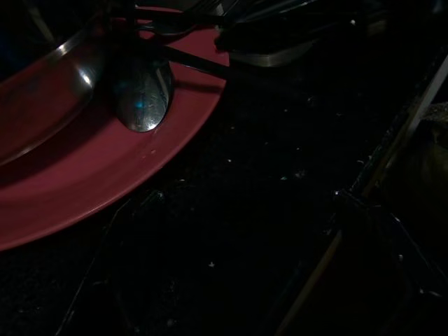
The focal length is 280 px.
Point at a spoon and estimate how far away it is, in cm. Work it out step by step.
Location: (141, 92)
Edges: (110, 90), (171, 97)
Apparent span = sqrt((171 - 110)**2 + (97 - 90)**2) = 61 px
True span ~ 3.7 cm
Depth = focal length * true span / apparent span = 280 * 3.7 / 61 = 17.0 cm
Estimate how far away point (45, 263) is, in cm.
11.3
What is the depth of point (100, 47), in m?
0.142
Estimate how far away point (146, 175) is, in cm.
12.1
